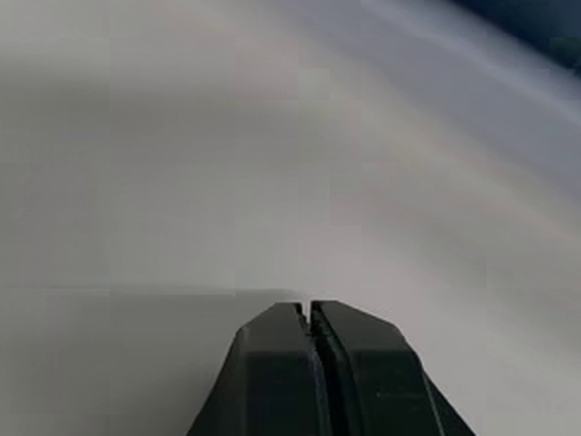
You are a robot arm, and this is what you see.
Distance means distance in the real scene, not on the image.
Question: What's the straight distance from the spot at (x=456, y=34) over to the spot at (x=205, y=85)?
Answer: 0.041 m

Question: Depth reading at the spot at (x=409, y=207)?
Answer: 0.118 m

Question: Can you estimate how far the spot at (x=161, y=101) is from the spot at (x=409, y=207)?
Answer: 0.041 m

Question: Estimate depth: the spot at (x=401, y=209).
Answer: 0.117 m

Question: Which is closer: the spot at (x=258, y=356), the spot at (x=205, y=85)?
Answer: the spot at (x=258, y=356)

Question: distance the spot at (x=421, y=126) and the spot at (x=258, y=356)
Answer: 0.061 m

